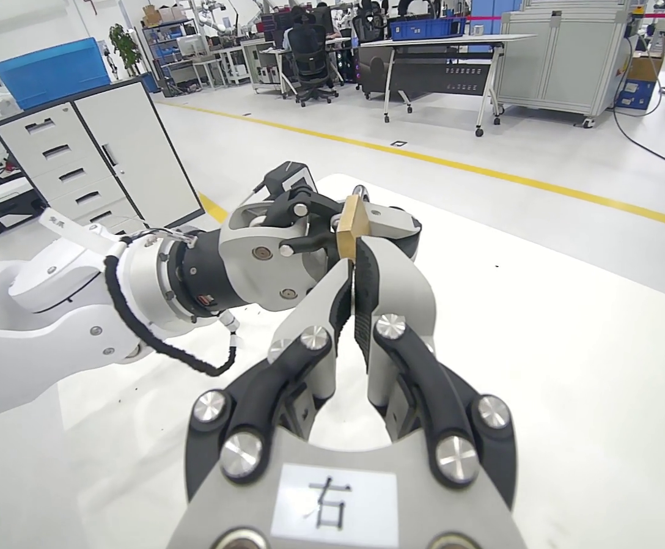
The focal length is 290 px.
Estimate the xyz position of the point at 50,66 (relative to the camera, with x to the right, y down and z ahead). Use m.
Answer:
(-1.419, -1.030, 1.264)

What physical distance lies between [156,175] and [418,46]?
241.9 centimetres

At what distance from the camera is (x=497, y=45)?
204.0 centimetres

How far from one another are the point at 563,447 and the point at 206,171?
10.051ft

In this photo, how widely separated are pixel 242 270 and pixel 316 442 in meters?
0.19

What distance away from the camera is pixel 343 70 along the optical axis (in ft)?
14.31

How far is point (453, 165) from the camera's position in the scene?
2.03 metres

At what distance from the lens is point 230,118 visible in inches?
154.80

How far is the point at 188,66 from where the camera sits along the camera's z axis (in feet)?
16.25

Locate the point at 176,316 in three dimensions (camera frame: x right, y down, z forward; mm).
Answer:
(-103, 27, 195)

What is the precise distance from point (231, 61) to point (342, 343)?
6.33 metres

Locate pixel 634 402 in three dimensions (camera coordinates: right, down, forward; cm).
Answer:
(27.4, 11.7, 24.5)

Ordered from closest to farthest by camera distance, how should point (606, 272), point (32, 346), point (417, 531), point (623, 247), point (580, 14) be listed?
point (417, 531), point (32, 346), point (606, 272), point (623, 247), point (580, 14)

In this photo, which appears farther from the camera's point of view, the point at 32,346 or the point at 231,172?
the point at 231,172

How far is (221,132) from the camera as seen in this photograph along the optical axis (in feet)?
11.54

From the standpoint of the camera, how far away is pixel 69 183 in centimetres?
147.9

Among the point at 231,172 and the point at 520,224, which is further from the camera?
the point at 231,172

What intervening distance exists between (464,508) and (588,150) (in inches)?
105.14

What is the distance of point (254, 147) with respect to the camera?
294.5 cm

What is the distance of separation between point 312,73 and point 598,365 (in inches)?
183.98

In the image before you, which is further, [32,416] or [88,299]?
[32,416]

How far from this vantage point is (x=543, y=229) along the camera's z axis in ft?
4.62

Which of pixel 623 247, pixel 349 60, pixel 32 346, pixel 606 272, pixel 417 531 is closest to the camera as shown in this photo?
pixel 417 531
